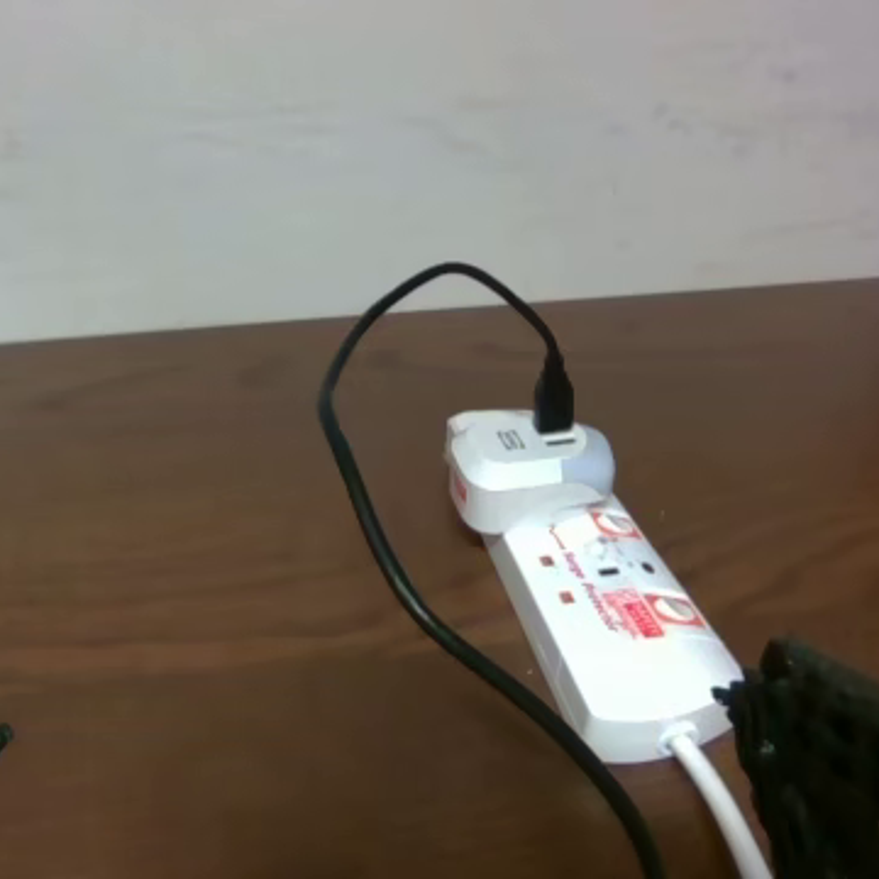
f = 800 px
Q1. Give the lateral move that would center the gripper on the socket seen at x=606, y=611.
A1. Maybe 0.101 metres right.

Q2. I need to know whether the white adapter seen at x=523, y=465 is less than 0.13 metres from the hand's fingertips.
A2. no

